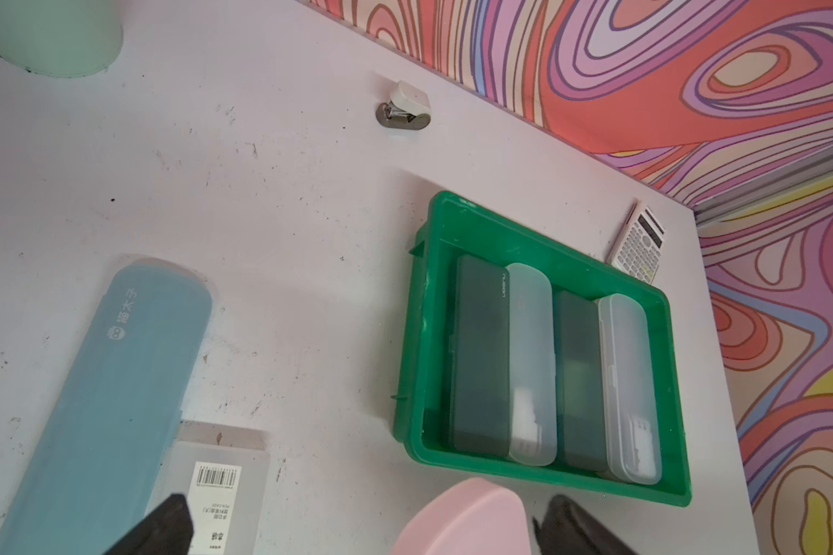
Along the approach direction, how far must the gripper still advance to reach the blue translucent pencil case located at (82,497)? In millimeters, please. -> ~101 millimeters
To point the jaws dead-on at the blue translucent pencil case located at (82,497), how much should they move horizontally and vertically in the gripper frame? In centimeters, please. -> left 18.7 centimeters, down 12.5 centimeters
